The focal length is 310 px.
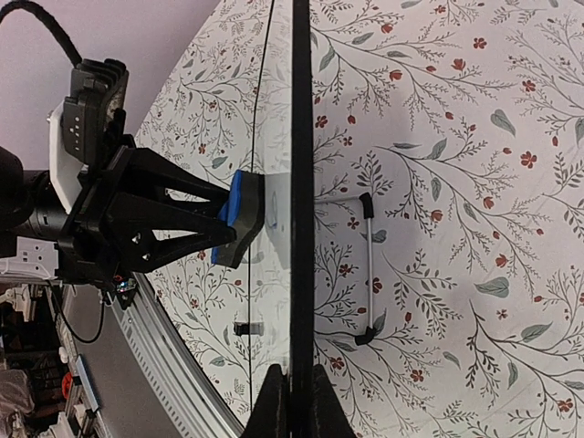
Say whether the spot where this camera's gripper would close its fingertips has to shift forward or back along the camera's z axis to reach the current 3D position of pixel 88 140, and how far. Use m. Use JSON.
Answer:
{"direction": "forward", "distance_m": 0.037}

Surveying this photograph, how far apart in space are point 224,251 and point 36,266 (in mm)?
430

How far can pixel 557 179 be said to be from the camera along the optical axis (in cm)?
21.7

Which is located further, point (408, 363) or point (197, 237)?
point (408, 363)

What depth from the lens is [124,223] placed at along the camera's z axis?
0.530 feet

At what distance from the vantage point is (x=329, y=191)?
34.3 cm

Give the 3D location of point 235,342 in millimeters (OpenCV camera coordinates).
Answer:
(-77, 166, 386)

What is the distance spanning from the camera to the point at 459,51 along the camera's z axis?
10.91 inches

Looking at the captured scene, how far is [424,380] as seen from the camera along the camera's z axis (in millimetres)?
261

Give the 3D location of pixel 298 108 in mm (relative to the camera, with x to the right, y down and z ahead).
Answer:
(1, -30, 82)

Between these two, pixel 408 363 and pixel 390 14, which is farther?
pixel 390 14

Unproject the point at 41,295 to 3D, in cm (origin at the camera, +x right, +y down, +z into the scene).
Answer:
(-110.5, 33.9, 102.3)

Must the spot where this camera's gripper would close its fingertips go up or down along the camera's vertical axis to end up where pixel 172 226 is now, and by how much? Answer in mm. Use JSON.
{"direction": "up", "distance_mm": 47}

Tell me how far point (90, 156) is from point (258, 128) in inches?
11.43

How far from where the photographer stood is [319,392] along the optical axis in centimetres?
7.2

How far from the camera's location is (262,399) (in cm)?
7.1

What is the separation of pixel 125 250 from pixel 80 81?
0.355ft

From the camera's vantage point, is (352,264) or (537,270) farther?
(352,264)

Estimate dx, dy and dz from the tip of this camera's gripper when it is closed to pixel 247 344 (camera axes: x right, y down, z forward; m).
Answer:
(-0.061, 0.111, 0.283)

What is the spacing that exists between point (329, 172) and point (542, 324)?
275mm

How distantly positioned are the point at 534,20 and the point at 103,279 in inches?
18.92

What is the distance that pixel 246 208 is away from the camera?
183mm

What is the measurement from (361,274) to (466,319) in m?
0.117

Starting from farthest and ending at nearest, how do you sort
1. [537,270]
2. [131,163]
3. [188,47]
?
[188,47] → [537,270] → [131,163]

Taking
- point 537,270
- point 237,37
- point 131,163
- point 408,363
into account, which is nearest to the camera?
point 131,163

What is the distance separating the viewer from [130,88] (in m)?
0.577

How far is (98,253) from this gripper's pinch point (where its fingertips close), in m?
0.143
